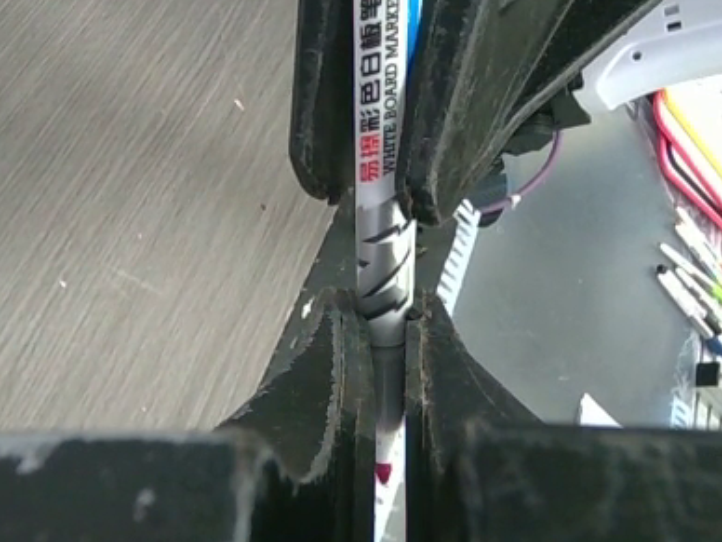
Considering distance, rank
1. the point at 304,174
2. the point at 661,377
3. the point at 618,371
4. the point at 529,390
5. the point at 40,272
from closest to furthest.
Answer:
the point at 304,174
the point at 40,272
the point at 529,390
the point at 618,371
the point at 661,377

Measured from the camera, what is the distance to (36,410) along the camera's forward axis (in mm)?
364

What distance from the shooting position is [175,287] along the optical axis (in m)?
0.421

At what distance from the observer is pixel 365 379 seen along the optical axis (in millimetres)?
99

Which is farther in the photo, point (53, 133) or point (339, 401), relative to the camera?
point (53, 133)

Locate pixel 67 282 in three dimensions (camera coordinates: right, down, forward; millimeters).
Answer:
(-149, 5, 382)

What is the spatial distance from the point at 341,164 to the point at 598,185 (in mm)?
675

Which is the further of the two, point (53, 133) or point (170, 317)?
point (170, 317)

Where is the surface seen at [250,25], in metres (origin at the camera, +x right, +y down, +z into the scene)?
(-0.074, -0.164, 0.481)

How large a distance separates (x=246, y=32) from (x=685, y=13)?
27.6cm

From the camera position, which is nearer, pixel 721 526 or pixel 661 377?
pixel 721 526

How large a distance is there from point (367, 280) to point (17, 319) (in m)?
0.288

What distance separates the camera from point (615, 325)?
72.7 cm

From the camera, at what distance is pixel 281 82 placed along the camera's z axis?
0.492 m

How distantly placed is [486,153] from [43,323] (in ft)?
1.008

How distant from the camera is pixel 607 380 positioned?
70.3cm

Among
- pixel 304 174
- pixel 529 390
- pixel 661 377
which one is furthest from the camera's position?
pixel 661 377

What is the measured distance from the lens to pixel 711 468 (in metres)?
0.033

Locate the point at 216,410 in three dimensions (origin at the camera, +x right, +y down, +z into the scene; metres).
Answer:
(-0.081, 0.078, 0.427)

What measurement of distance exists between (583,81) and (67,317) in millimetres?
328

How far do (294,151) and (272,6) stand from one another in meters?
0.412

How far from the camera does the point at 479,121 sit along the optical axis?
118 mm

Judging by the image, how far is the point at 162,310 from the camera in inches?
16.28
